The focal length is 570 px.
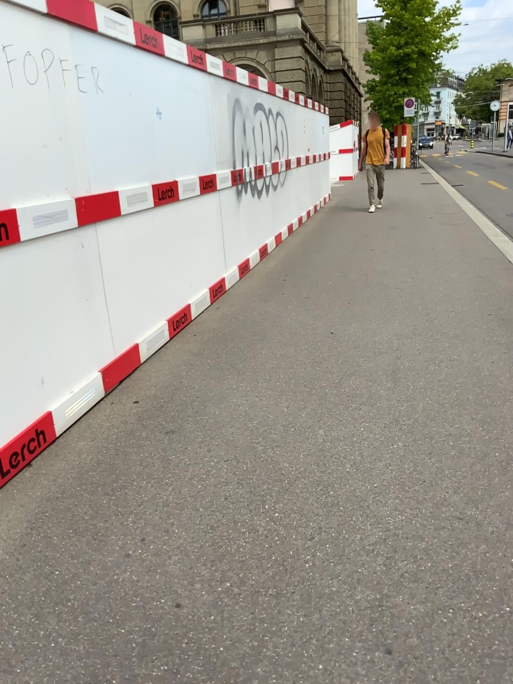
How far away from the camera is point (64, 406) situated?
9.53ft

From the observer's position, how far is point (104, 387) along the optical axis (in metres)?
3.30

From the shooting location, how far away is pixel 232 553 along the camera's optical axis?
1993mm

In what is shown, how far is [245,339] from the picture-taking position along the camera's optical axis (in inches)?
164

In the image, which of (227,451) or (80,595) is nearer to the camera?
(80,595)

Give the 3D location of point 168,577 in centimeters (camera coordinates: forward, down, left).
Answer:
(189, 79, 30)

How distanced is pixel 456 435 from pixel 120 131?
2.60 m

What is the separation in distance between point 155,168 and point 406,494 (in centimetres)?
281

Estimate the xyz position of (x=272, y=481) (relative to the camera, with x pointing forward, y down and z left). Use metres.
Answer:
(2.41, 0.60, -0.06)

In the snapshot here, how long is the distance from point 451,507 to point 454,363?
1.57m

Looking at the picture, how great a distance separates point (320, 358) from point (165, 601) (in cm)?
220

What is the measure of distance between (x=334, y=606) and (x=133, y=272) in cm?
253

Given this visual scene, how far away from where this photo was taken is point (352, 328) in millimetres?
4289

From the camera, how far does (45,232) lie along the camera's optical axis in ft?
8.95

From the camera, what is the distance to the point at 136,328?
3.72 meters

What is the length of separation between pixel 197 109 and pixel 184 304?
1657 mm

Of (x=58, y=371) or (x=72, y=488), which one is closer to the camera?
(x=72, y=488)

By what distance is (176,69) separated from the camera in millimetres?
4305

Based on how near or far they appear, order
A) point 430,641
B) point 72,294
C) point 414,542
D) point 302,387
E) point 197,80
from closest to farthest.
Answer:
point 430,641
point 414,542
point 72,294
point 302,387
point 197,80

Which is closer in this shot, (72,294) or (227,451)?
(227,451)

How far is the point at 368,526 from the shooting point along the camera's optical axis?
211cm

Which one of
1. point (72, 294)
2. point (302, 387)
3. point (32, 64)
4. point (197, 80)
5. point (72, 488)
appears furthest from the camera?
point (197, 80)

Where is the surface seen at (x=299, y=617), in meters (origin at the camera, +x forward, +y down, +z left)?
(1.71, 0.84, -0.13)
